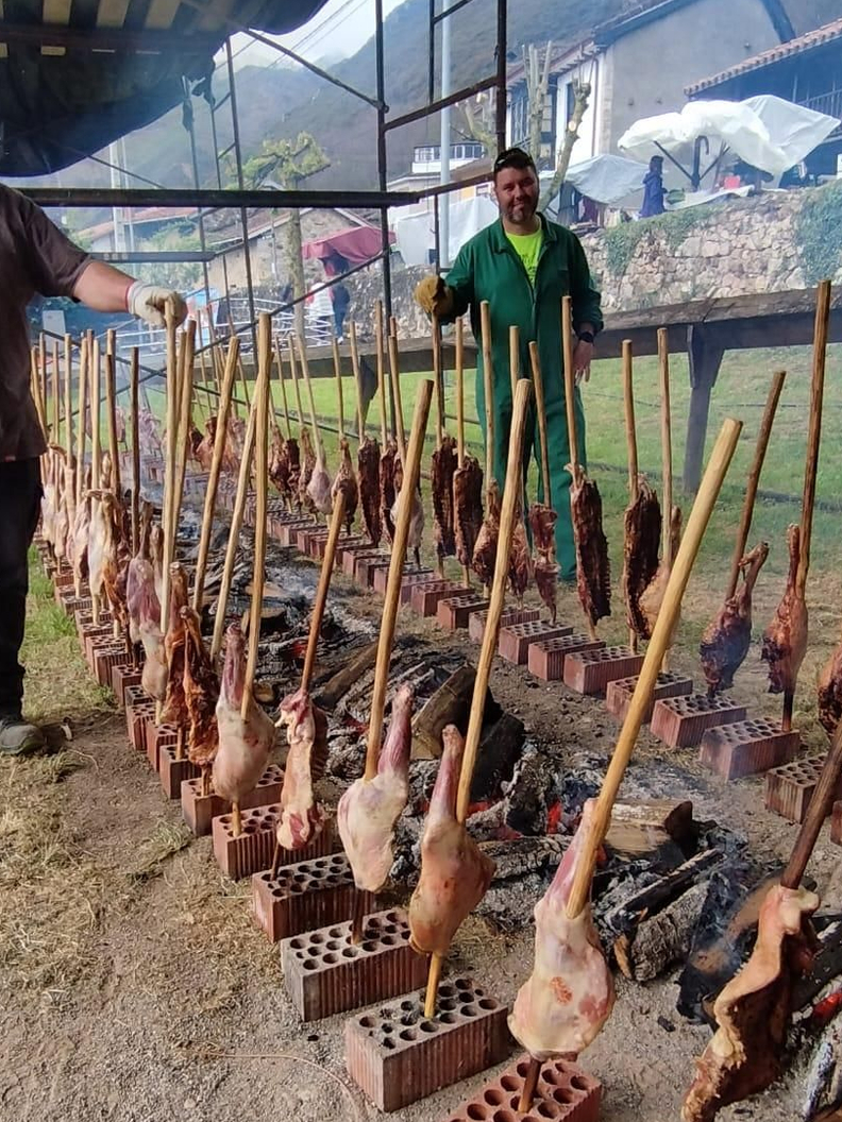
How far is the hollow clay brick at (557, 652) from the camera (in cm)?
457.4
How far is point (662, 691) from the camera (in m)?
4.066
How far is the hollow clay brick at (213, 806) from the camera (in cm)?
337.5
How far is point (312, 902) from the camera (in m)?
2.822
